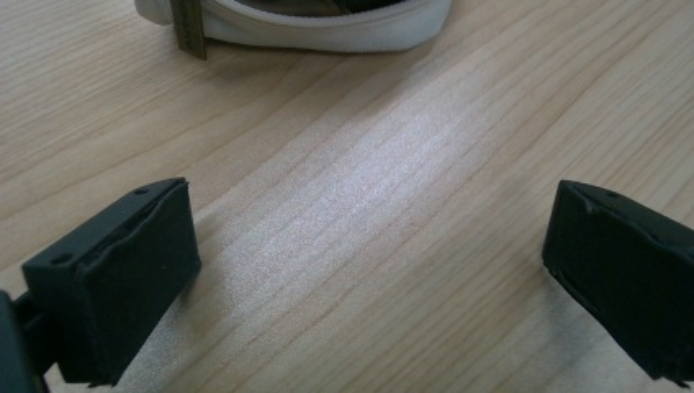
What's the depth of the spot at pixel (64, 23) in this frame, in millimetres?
The camera is 127 millimetres from the spot at pixel (64, 23).
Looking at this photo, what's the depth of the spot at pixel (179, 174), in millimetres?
About 107 millimetres from the camera.
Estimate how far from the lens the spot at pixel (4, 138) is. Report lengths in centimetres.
Maybe 10.8 centimetres.
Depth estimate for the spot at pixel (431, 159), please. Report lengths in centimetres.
It's roughly 11.4 centimetres from the lens.
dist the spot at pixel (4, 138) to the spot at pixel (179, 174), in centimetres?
Just about 5.5 centimetres.
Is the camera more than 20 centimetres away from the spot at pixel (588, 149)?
no
